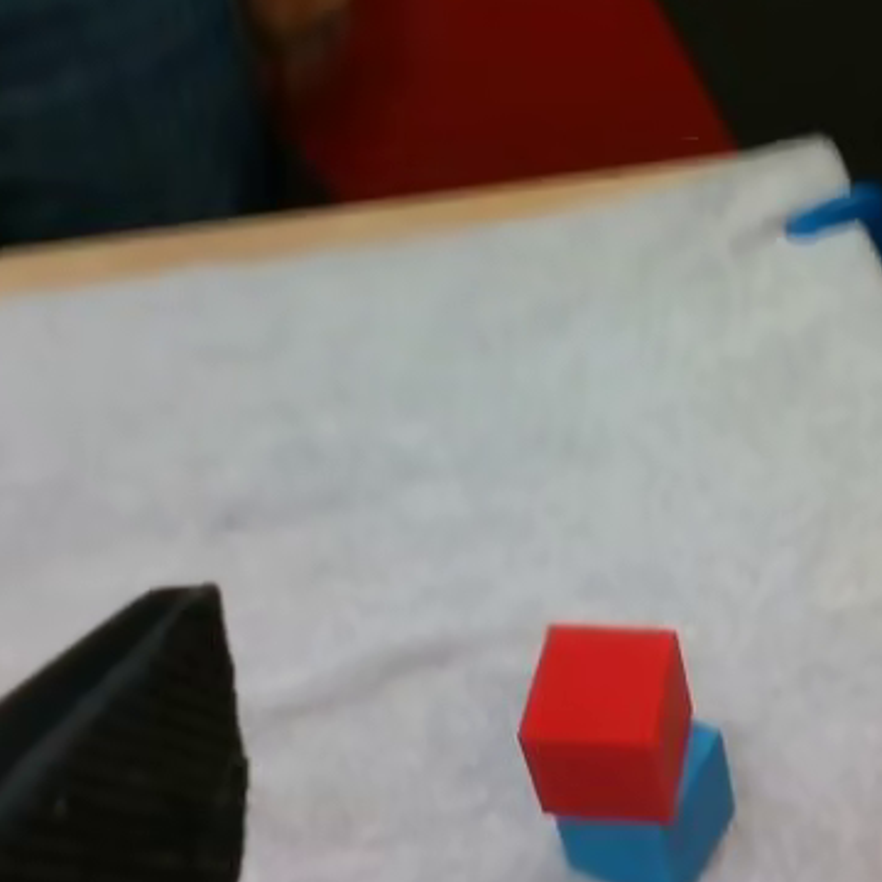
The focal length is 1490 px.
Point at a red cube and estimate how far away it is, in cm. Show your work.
Position in the image: (606, 721)
Edges: (599, 816), (611, 628)
Apparent size = sqrt((611 - 599)^2 + (816 - 628)^2) = 188 px
Actual size: about 5.3 cm
Depth = focal length * actual size / apparent size = 1490 * 5.3 / 188 = 42.0 cm
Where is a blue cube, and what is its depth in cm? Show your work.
Position in the image: (650, 861)
Edges: (598, 878), (729, 784)
Apparent size = sqrt((729 - 598)^2 + (878 - 784)^2) = 161 px
Actual size: about 4.9 cm
Depth = focal length * actual size / apparent size = 1490 * 4.9 / 161 = 45.3 cm
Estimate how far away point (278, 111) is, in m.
0.999
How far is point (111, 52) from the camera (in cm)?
79.0
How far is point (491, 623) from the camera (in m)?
0.549
